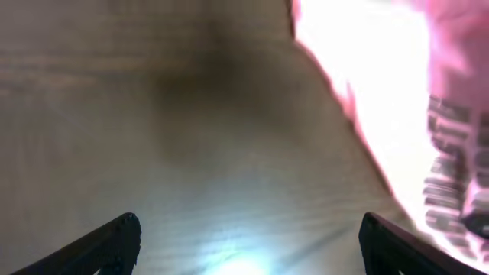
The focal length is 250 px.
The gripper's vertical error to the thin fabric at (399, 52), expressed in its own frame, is 3.9 centimetres up.
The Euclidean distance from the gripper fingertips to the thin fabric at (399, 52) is 27.0 centimetres.
